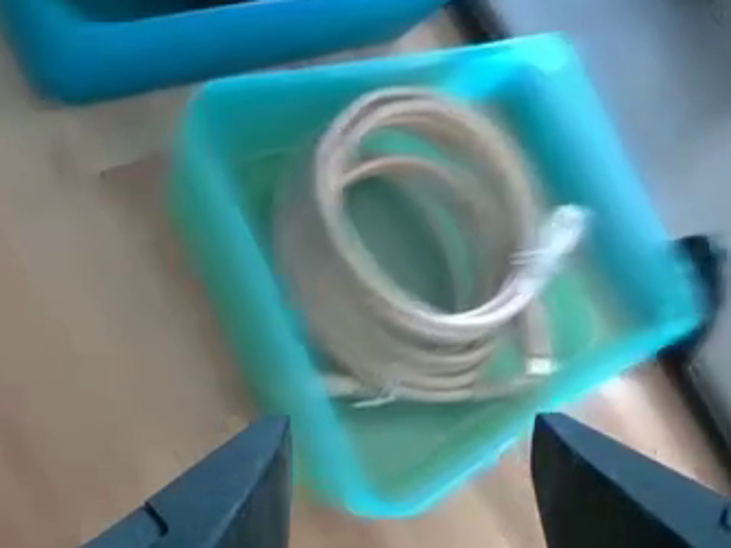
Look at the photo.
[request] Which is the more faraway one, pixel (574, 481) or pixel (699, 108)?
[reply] Pixel (699, 108).
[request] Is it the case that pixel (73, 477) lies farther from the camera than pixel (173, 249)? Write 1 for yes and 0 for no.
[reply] 0
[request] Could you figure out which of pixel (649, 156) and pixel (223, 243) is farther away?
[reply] Pixel (649, 156).
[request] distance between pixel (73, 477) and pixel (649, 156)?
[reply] About 83.8 inches.
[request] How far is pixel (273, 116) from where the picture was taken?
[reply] About 13.1 inches.
